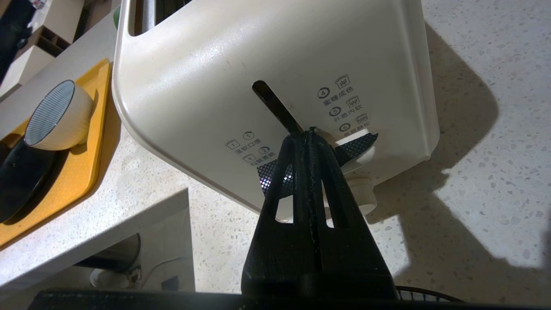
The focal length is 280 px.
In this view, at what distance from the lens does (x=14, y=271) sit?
0.393 metres

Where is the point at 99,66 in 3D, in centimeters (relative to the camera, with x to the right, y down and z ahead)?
(-31.5, -15.8, 49.9)

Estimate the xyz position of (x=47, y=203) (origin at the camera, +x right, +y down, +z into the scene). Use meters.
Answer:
(-0.340, 0.074, 0.415)

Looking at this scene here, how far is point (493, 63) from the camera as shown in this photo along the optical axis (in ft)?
0.648

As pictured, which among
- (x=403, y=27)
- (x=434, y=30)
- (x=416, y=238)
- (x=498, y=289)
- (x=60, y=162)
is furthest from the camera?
(x=60, y=162)

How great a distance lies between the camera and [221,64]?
0.093 m

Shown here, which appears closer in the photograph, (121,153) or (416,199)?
(416,199)

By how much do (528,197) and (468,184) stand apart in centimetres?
2.9

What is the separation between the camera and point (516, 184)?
0.165m

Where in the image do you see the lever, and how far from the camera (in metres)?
(359, 146), 0.134 metres

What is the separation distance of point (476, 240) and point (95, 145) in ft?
1.447

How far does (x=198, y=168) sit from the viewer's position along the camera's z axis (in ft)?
0.417

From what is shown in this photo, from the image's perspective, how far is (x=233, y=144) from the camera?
0.388 feet

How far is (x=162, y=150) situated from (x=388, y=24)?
0.094 meters

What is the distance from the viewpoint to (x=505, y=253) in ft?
0.512

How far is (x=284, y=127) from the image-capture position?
115 millimetres

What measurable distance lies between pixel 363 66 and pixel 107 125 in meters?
0.433

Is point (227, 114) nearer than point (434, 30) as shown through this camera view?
Yes
